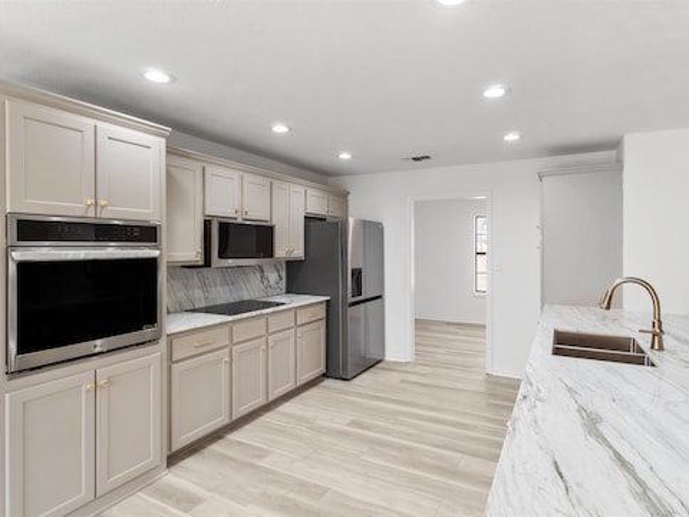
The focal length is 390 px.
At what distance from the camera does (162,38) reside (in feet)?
5.99

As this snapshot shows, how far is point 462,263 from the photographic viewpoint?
7513mm

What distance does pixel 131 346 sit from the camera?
2.34 meters

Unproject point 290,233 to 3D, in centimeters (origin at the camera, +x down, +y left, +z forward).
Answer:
(-26, 55, 411)

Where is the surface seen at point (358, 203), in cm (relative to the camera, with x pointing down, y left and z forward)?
(-75, -20, 527)

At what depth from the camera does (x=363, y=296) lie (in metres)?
4.59

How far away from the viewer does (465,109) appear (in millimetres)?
2705

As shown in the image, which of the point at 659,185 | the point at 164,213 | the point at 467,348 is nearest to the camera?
the point at 164,213

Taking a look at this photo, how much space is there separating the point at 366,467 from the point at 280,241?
7.32ft

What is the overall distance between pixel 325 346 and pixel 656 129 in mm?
3682

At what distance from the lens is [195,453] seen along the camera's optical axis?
9.33 feet

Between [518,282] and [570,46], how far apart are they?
2.89m

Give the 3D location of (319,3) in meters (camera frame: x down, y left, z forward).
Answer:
(-0.99, 0.09, 1.52)

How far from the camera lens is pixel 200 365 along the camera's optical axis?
286 centimetres

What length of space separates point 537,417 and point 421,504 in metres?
1.47

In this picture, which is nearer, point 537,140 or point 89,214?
point 89,214

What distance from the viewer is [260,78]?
2259mm

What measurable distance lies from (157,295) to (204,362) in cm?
69

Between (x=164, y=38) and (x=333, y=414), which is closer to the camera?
(x=164, y=38)

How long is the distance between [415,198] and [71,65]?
3.63m

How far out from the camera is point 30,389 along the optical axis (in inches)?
75.4

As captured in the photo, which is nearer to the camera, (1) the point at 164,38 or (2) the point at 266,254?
(1) the point at 164,38

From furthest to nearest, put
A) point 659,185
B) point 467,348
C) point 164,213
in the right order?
1. point 467,348
2. point 659,185
3. point 164,213
